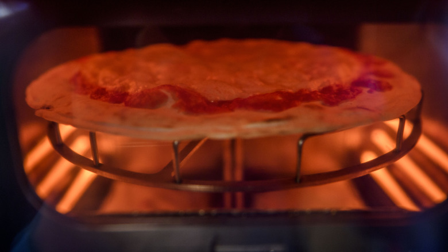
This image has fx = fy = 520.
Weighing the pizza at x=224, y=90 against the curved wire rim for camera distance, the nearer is the curved wire rim.
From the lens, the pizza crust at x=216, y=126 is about 29.5 centimetres away.
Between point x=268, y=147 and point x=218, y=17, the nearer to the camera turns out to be point x=218, y=17.
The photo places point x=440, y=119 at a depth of 44.2 centimetres.
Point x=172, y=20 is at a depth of 38.2 centimetres.
